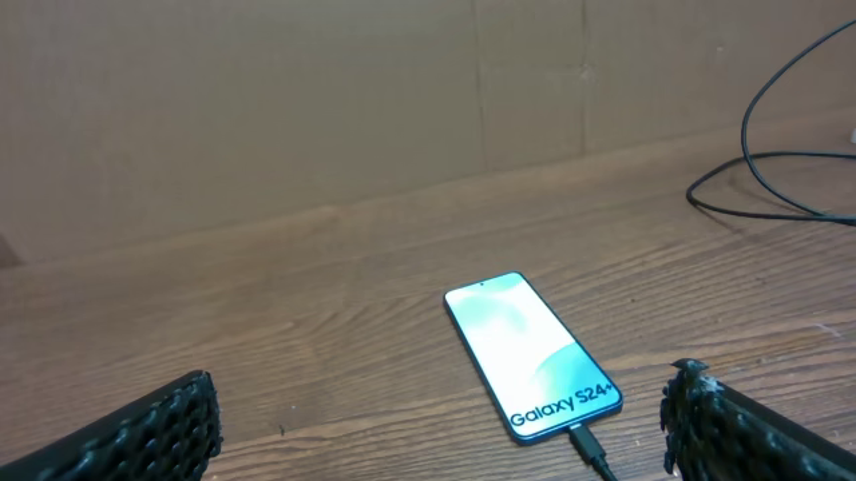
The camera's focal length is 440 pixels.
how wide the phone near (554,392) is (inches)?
Close to 3.0 inches.
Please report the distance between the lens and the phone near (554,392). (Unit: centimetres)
It's about 28.3 centimetres away.
